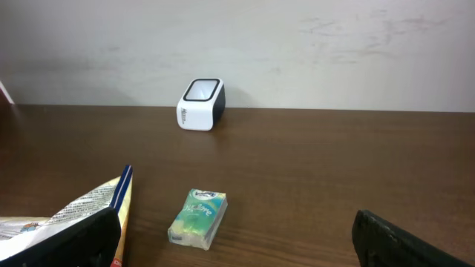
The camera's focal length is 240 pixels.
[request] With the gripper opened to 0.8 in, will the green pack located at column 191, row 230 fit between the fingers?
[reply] No
